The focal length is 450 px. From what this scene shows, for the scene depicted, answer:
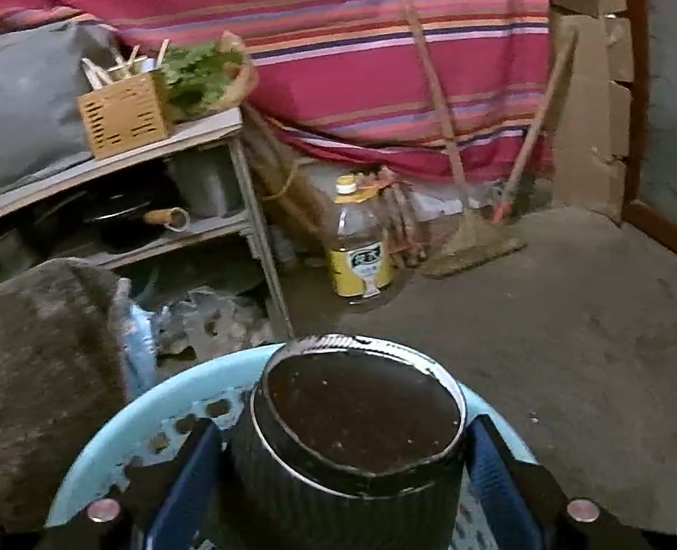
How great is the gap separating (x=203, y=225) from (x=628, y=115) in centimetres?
127.2

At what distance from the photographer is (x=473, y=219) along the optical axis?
4.099 ft

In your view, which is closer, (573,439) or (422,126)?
(573,439)

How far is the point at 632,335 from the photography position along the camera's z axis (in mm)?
899

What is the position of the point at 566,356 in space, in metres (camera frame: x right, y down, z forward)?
(0.506, 0.174, 0.892)

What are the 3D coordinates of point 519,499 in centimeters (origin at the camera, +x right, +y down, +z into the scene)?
(3.5, 4.3, 7.4)

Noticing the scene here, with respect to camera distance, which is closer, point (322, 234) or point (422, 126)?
point (322, 234)

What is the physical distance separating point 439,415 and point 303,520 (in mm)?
41

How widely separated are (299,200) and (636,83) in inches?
42.79

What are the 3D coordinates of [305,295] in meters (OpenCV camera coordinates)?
(-0.089, 0.055, 1.211)

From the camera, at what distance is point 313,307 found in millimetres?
1160

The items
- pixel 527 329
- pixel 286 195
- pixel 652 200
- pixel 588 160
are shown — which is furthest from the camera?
pixel 588 160

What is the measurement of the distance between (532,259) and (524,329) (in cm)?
31.8

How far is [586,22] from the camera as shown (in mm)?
1113

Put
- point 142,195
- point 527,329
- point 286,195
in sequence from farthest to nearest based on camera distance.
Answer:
1. point 286,195
2. point 527,329
3. point 142,195

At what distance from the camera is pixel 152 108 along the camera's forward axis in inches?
27.73

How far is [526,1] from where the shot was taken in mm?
1090

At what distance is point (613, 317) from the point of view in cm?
96.1

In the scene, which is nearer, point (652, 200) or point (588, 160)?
point (652, 200)

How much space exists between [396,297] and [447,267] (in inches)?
7.06

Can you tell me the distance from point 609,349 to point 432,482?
0.996m

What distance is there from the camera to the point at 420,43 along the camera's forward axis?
3.622 ft

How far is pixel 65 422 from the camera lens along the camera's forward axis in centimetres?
26.3
